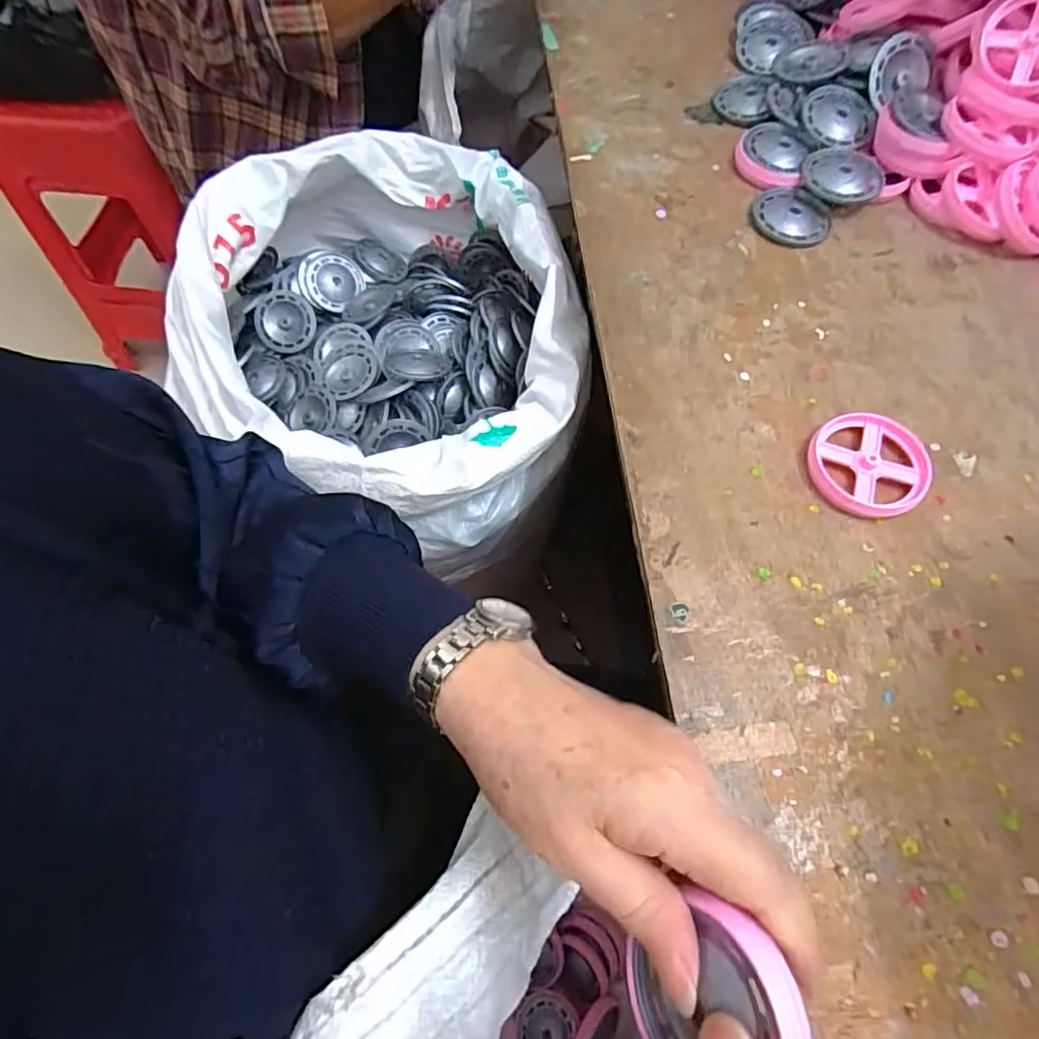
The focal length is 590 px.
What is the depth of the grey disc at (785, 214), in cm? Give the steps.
Endpoints: (749, 217), (831, 217)
Physical span ≈ 6.0 cm
Span in the image = 831 − 749 = 82 px
Distance from the camera = focal length × physical span / span in the image = 590 × 6.0 / 82 = 43.2 cm
